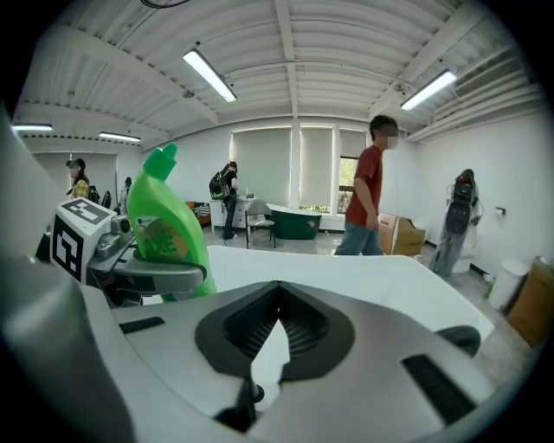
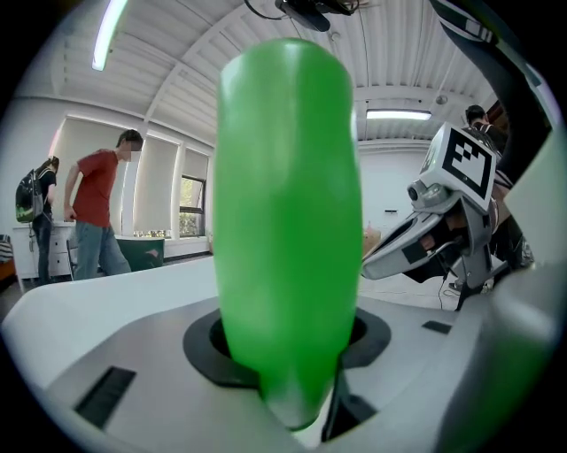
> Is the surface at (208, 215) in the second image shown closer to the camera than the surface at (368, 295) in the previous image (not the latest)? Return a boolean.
false
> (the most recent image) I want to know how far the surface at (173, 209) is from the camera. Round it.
around 2.3 m
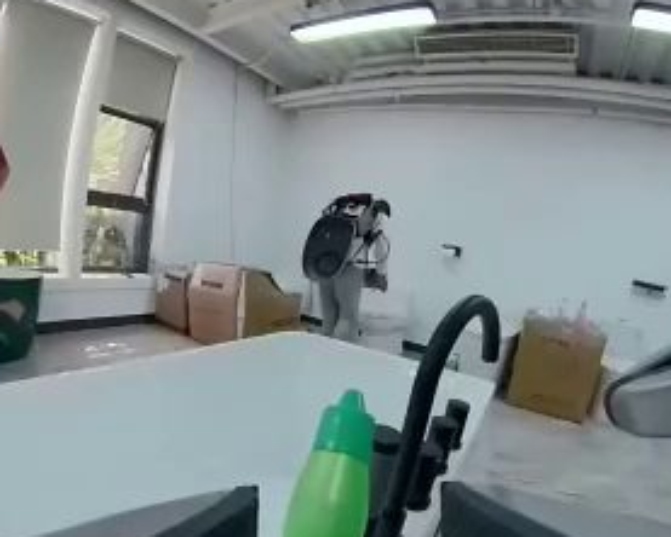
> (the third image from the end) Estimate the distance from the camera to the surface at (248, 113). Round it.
around 2.5 m
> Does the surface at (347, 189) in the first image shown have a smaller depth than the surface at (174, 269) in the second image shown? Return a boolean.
false
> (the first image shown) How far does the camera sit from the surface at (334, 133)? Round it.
around 2.6 m
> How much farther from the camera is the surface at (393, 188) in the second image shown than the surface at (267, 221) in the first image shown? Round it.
0.3 m
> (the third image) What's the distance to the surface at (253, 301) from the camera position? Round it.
around 2.7 m
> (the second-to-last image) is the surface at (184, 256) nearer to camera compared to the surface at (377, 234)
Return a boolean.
false
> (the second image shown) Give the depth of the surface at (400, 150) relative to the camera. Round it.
around 2.3 m
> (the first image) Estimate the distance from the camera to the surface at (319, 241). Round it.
around 2.5 m
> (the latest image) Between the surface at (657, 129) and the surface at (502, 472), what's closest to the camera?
the surface at (502, 472)
